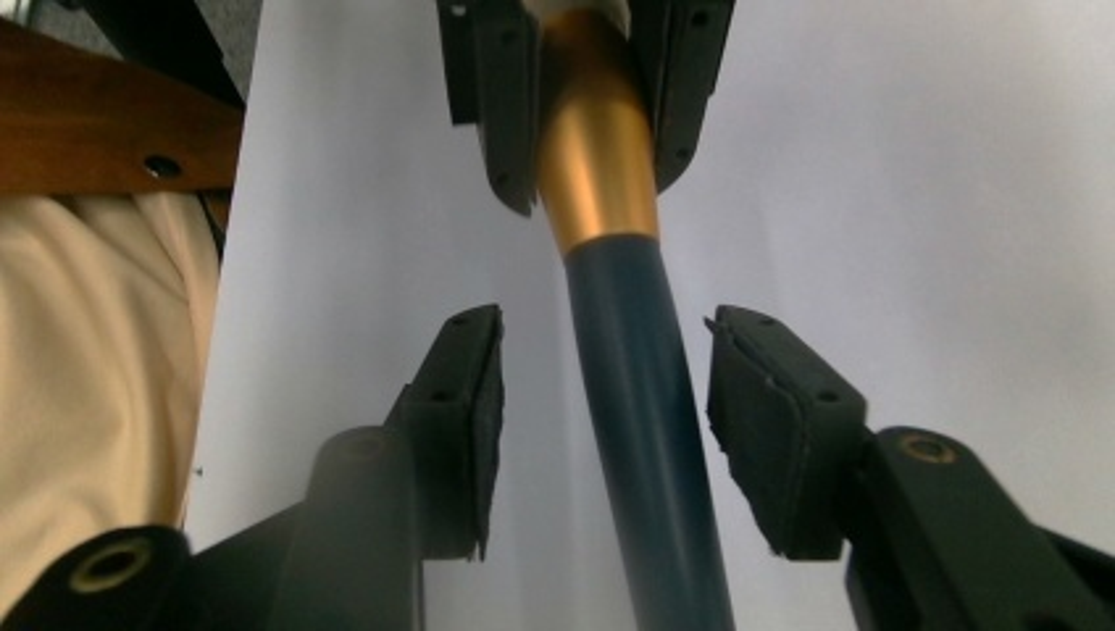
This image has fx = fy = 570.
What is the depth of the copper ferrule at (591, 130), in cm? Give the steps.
Real size ≈ 2.0 cm
Edge pixels: (541, 135), (648, 125)
Apparent size = sqrt((648 - 541)^2 + (135 - 125)^2) = 107 px
Depth = focal length * real size / apparent size = 570 * 2.0 / 107 = 10.7 cm
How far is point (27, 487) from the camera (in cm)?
19.3
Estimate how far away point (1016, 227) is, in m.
0.175
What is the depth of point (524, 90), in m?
0.096
